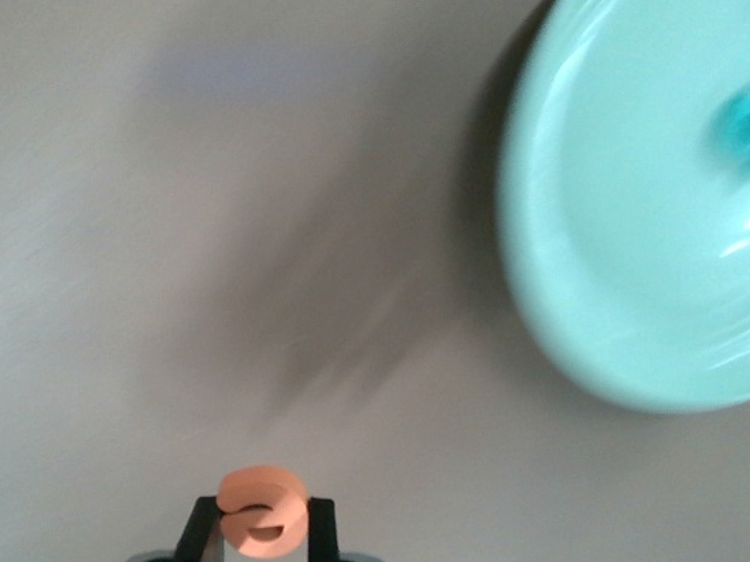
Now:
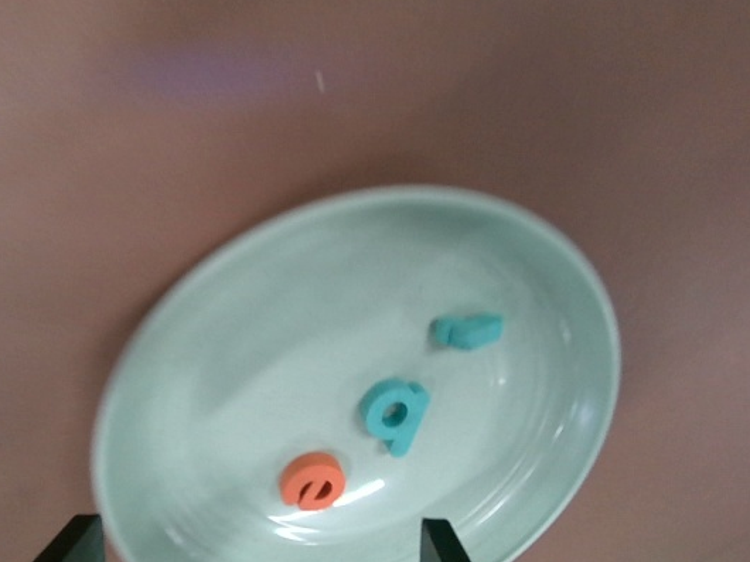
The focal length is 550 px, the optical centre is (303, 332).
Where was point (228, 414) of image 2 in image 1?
[590, 166]
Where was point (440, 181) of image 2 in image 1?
out of view
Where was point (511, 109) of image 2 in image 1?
out of view
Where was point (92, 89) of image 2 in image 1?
out of view
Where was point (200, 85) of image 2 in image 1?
out of view
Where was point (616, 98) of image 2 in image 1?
out of view
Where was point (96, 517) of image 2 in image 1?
on the gripper
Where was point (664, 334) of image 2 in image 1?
out of view
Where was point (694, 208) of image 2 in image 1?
out of view
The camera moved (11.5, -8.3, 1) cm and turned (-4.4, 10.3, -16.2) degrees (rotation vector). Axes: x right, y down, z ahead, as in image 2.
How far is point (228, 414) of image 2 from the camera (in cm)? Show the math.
Match in image 1: (590, 166)
Lens distortion: small
Without the rotation = (590, 166) rotated by (4.4, -10.3, 16.2) degrees = (517, 204)
Disparity in x = 517 - 228 = 289 px
Pixels from centre = 517 - 303 = 214 px
Depth = (focal length × move right - pixels from centre × move ahead) / disparity = (550 × 11.5 - 214 × 1) / 289 = (6325 - 214) / 289 = 6111 / 289 = 21.1 cm
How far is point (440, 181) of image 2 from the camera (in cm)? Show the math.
Match in image 1: out of view, so can't triangulate
Depth ≈ 18.9 cm
